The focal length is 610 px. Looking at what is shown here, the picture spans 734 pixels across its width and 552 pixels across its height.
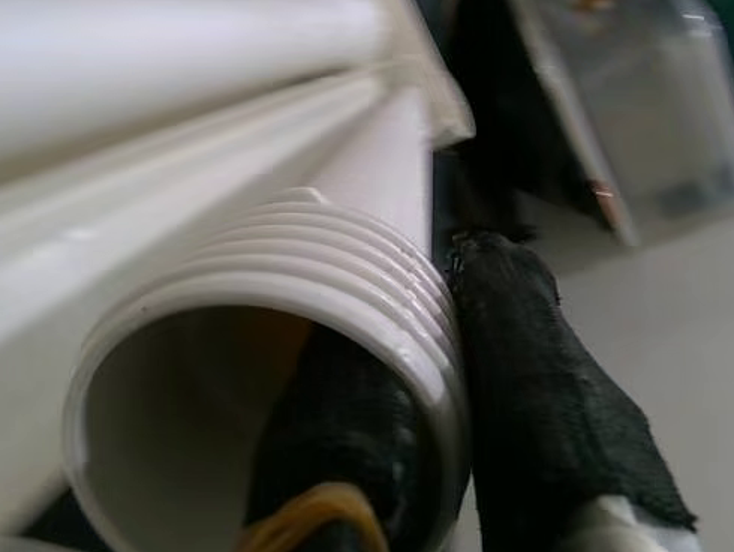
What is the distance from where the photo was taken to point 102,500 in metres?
0.069

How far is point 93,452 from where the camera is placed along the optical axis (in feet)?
0.228

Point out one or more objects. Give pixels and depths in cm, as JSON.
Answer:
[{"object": "loose leg", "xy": [324, 291], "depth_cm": 6.1}]

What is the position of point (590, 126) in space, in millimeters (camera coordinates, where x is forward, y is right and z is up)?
(653, 245, 164)

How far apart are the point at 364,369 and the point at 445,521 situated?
0.019 meters

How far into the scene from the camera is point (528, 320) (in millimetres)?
67

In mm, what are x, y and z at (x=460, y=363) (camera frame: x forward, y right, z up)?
(68, 10, -10)

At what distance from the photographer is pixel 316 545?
0.062 m

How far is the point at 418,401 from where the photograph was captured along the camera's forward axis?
61 millimetres

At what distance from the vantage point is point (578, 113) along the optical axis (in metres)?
0.636

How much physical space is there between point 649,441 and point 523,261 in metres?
0.027

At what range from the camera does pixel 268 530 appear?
0.209 ft

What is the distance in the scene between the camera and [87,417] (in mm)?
68
